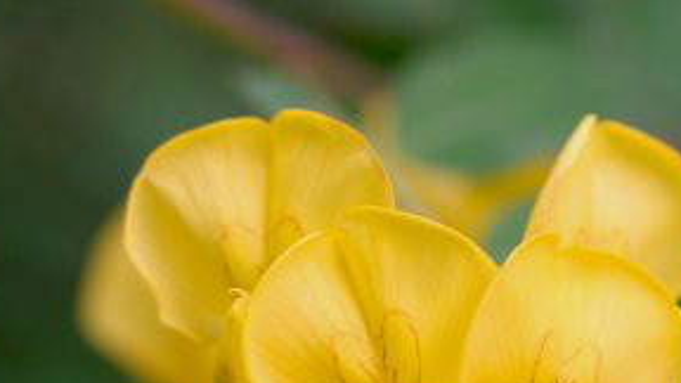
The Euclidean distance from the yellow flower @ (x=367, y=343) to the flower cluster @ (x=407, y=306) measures 0.4 cm.
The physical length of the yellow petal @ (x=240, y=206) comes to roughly 1.8 cm.
